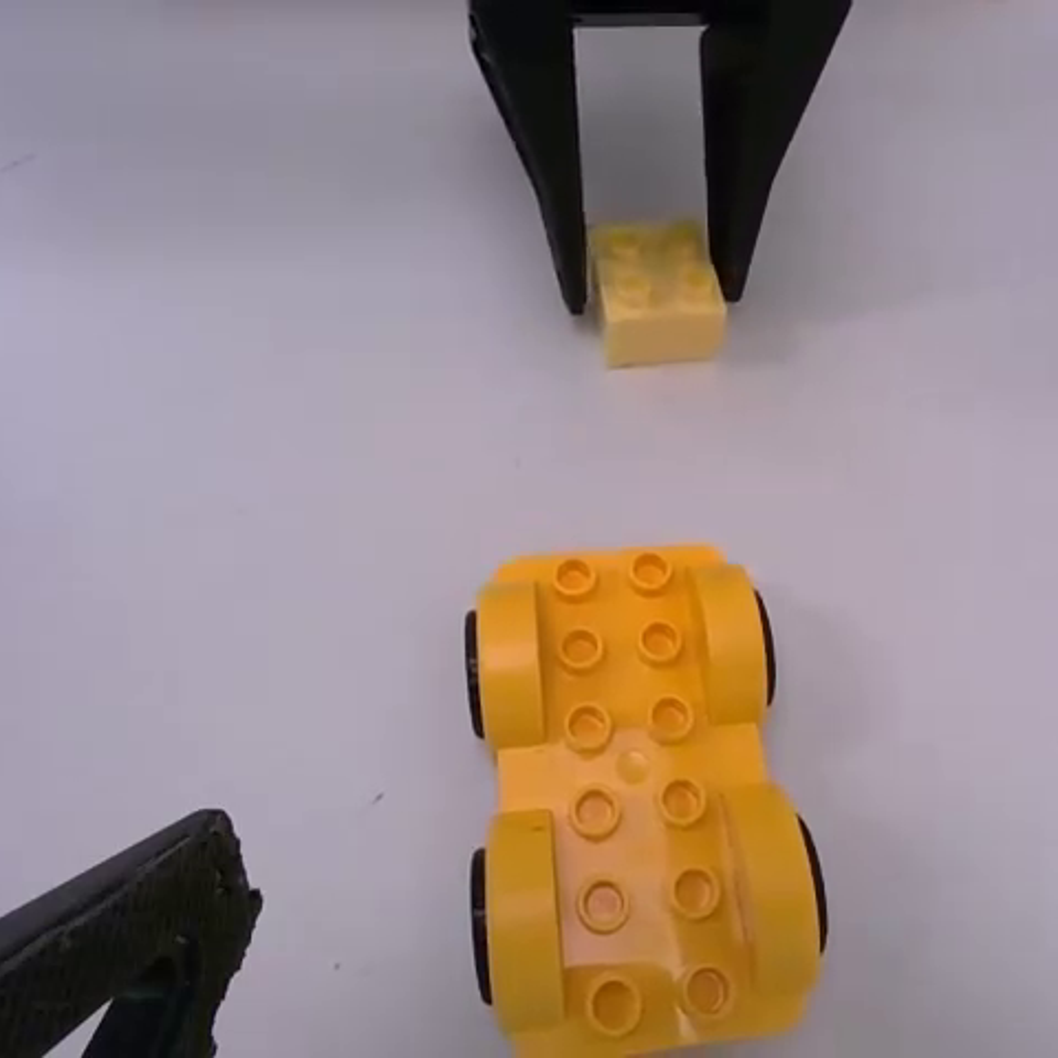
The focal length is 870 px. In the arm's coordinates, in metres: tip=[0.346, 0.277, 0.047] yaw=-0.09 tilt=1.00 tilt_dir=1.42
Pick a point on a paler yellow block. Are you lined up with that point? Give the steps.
Paler yellow block: at (653, 276)
Spot straight below the gripper: (636, 931)
Offset right in the picture ≈ 0.004 m
Offset up in the picture ≈ 0.159 m
Picture right, in the arm's axes = (cos(yaw), sin(yaw)) = (cos(-0.09), sin(-0.09)) = (0.996, -0.090)
Picture up, in the arm's axes = (-sin(yaw), cos(yaw)) = (0.090, 0.996)
Move = offset right · picture right + offset up · picture up = 0.004 · (0.996, -0.090) + 0.159 · (0.090, 0.996) = (0.018, 0.158) m
Target = tip + move = (0.346, 0.277) + (0.018, 0.158) = (0.364, 0.435) m
Distance to move = √(0.018² + 0.158²) = 0.159 m
Lined up (within 0.02 m)? 0.159 ≥ 0.02, so no
